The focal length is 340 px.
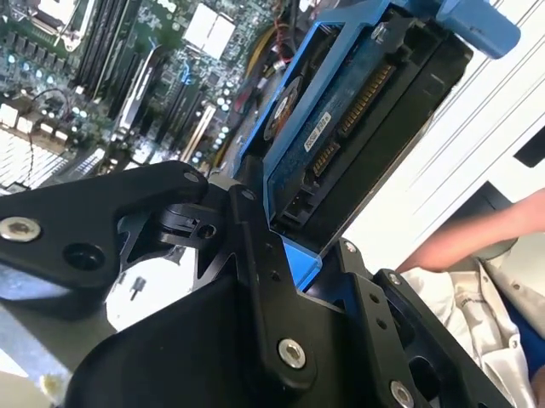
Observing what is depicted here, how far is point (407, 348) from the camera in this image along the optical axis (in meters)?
0.099

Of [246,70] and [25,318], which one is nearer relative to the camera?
[25,318]

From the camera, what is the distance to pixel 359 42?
0.116m

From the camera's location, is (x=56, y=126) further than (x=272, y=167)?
Yes

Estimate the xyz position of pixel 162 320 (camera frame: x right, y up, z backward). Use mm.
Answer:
(-22, -23, -66)

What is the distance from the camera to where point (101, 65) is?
0.384m

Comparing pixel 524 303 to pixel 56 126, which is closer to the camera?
pixel 56 126

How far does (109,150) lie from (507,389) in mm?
766

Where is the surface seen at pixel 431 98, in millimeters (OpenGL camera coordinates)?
(47, 31, -99)

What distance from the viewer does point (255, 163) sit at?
0.147m

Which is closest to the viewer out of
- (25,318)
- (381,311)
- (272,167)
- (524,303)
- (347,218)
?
(25,318)

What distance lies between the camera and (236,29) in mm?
374

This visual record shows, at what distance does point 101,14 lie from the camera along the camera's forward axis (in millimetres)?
359

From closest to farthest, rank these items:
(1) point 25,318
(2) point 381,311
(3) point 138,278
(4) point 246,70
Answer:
(1) point 25,318, (2) point 381,311, (4) point 246,70, (3) point 138,278

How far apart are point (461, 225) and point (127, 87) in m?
0.657

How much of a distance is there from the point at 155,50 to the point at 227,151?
142mm

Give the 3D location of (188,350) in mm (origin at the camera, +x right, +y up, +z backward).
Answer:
(-16, -28, -63)

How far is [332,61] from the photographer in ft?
0.412

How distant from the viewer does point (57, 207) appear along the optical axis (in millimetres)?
72

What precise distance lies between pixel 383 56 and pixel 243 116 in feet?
1.033

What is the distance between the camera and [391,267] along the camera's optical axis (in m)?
0.591

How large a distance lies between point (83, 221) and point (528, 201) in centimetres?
77.1

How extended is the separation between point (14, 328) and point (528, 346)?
2.810 feet
